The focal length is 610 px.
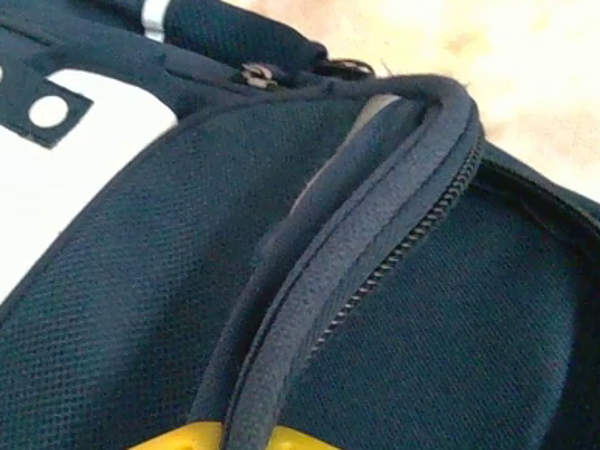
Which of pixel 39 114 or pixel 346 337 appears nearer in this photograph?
pixel 346 337

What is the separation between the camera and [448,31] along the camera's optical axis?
0.35m

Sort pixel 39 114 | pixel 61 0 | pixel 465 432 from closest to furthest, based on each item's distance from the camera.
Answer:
pixel 465 432
pixel 39 114
pixel 61 0

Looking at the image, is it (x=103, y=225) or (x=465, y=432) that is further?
(x=103, y=225)

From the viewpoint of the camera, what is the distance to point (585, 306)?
0.477 ft

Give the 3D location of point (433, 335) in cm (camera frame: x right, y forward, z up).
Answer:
(3.2, 15.0, -2.7)

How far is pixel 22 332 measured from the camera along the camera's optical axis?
0.498ft

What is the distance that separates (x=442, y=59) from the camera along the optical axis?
13.28 inches

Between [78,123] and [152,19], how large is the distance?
87 millimetres

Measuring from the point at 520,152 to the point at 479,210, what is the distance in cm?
15.6

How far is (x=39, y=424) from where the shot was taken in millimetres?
140

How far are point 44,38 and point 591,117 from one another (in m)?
0.26

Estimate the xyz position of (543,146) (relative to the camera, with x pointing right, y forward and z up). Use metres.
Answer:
(0.115, 0.306, 0.037)

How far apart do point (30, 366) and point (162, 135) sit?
86 mm

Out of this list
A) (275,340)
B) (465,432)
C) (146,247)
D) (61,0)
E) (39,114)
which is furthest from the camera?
(61,0)

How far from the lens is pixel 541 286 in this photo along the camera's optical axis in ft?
0.50

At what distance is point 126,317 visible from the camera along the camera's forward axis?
0.517ft

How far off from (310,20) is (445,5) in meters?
0.08

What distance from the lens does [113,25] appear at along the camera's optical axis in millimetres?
274

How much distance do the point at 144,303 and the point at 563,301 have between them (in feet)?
0.34

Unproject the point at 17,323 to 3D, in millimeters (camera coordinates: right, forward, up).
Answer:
(-74, 153, -26)

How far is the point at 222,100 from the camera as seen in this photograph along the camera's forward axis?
0.22 metres

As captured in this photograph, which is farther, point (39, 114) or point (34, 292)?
point (39, 114)
